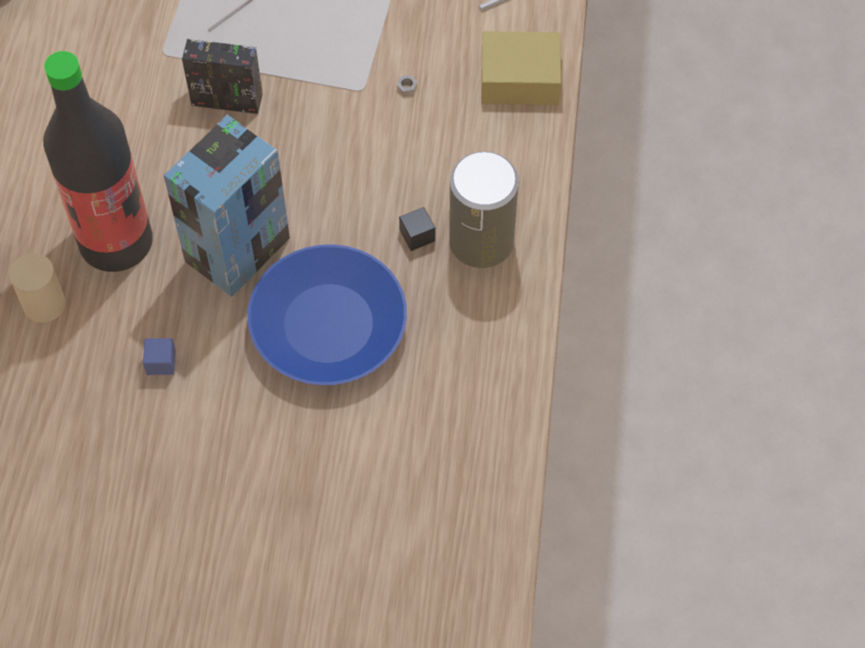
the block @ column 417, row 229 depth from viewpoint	181 cm
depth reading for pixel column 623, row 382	266 cm
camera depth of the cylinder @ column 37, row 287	173 cm
